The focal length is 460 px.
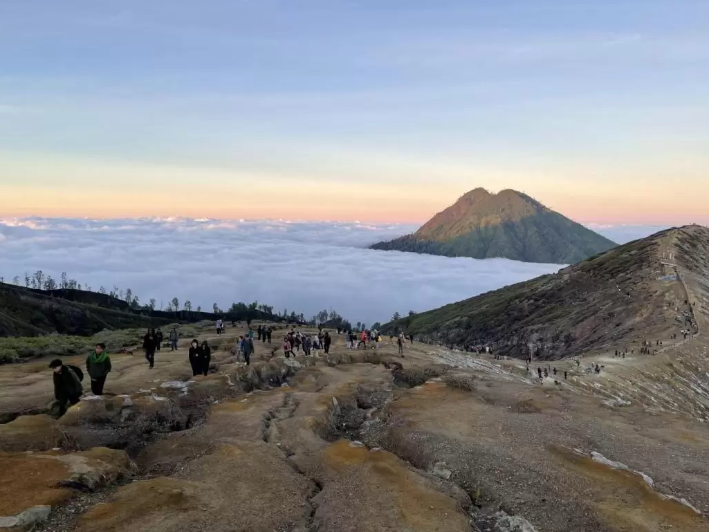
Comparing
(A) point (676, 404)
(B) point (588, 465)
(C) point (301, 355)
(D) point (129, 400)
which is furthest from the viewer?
(A) point (676, 404)

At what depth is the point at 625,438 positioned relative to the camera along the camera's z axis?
22754mm

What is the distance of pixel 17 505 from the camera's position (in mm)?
12983

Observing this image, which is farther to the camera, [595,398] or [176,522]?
[595,398]

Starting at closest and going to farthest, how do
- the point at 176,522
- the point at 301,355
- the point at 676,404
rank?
the point at 176,522 < the point at 301,355 < the point at 676,404

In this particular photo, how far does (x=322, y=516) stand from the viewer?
1434 cm

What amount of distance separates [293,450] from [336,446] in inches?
76.0

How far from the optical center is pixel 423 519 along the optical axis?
554 inches

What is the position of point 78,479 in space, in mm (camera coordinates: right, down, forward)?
(-9107, 7053, 14870)

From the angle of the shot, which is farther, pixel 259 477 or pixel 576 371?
pixel 576 371

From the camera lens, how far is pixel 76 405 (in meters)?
21.3

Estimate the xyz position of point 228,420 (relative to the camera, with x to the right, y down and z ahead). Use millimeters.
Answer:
(-6340, 7835, 22777)

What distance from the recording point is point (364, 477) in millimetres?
16523

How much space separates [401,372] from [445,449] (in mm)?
17193

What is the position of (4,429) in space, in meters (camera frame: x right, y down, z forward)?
(-13.91, 6.55, 17.91)

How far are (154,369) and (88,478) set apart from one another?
18.0 m

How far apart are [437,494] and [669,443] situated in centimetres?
1414

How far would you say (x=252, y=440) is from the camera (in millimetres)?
20400

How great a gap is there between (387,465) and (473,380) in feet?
63.2

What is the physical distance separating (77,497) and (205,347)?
53.1 feet

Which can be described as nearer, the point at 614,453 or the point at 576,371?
the point at 614,453

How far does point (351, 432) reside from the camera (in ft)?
79.4

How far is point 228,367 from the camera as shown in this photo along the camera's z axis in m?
33.2
